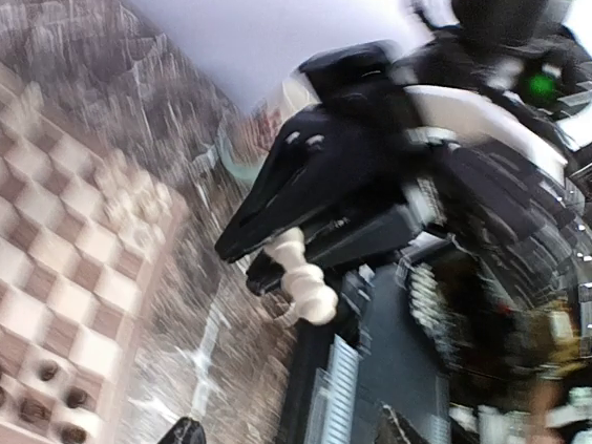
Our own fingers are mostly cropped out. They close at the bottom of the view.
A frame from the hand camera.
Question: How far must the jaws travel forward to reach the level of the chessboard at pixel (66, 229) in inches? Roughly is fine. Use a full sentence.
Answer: The fingertips would draw level with the chessboard after a forward move of 7 inches.

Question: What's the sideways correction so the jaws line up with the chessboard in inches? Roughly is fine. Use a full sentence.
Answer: In the left-right direction, the chessboard is displaced from the claw by 7 inches left.

